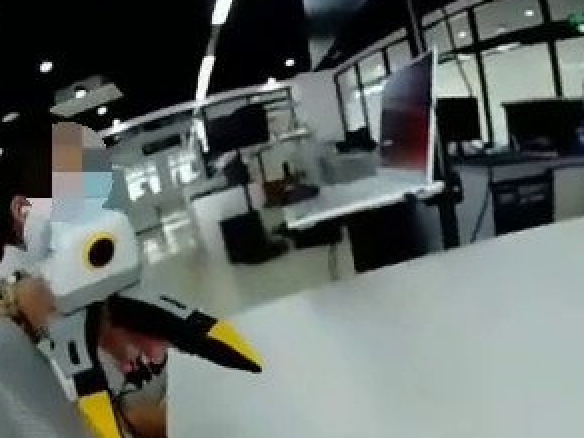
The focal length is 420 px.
Find the distance between the spot at pixel x=507, y=257 and the camera. (in cm) Format: JSON
Answer:
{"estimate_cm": 59.6}
How far back from the lens is the spot at pixel x=457, y=397? (in cm) Format: JSON
Answer:
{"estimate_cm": 29.8}
Of the spot at pixel x=223, y=413 and the spot at pixel x=327, y=351, which lies nearer to the camera? Format: JSON
Answer:
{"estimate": "spot at pixel x=223, y=413"}
which is nearer, the spot at pixel x=395, y=131 or the spot at pixel x=189, y=345
Format: JSON
Answer:
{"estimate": "spot at pixel x=189, y=345"}
Give the depth of the spot at pixel x=571, y=341 relative to the camera. (in cm) Format: JSON
Answer:
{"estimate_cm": 32.9}
Checking: how far is the spot at pixel x=457, y=397 from the spot at pixel x=223, y=413? (in cm) Format: JSON
Answer:
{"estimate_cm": 21.4}
